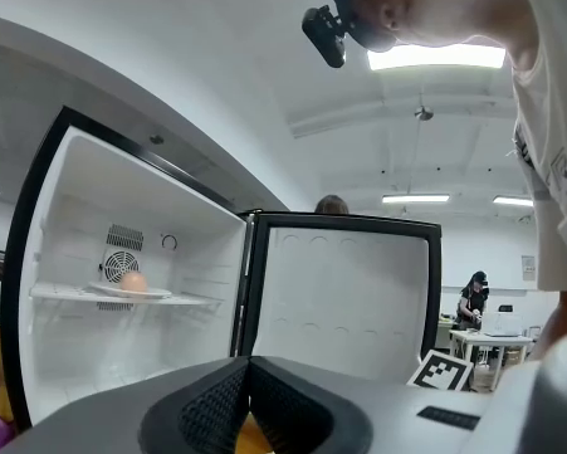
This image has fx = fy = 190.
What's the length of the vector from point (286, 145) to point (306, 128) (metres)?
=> 0.46 metres
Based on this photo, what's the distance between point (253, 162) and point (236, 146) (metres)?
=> 0.27 metres
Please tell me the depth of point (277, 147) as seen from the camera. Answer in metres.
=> 2.47 metres
